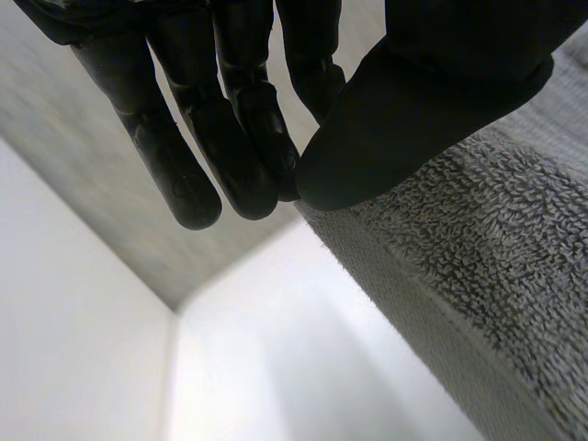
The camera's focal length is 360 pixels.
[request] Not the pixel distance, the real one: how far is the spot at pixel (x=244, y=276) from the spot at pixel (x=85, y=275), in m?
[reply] 0.249 m.
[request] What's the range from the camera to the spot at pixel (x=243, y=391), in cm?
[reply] 41.3 cm.
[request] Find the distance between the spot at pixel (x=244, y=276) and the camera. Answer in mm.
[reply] 646 mm.
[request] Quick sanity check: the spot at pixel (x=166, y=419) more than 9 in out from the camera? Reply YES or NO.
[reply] YES.
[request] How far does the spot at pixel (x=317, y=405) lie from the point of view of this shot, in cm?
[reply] 33.9 cm.
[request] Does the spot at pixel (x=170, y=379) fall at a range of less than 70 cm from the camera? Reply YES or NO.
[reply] YES.
